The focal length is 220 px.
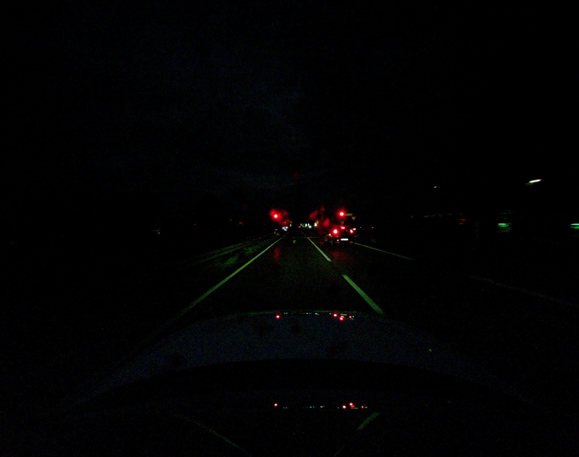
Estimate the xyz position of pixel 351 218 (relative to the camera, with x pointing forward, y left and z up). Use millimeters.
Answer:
(34836, -9336, 1462)

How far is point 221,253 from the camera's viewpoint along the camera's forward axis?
8733mm

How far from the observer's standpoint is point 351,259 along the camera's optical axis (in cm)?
970

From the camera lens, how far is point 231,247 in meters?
10.4

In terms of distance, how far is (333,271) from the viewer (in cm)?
715

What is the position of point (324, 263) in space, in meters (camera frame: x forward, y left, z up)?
(8.82, -1.25, -1.45)

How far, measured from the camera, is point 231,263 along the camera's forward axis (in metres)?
8.37

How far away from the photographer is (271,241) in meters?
21.2

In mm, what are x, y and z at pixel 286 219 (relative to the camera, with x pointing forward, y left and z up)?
(60103, 1990, 2274)

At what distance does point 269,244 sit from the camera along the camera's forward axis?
18335 millimetres

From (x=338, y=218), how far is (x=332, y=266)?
90.0 feet

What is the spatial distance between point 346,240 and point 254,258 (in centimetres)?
739

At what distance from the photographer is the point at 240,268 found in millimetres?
8057

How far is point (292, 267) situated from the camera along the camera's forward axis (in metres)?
8.09
